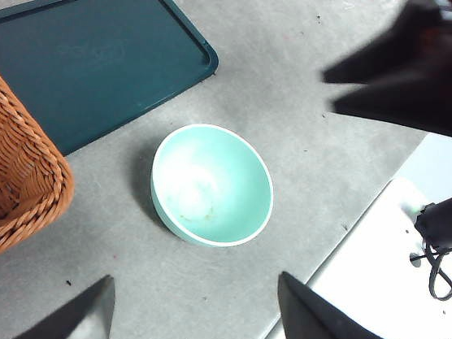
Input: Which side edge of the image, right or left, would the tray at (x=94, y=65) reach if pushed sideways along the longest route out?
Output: right
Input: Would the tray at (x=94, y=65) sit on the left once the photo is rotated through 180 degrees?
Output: no
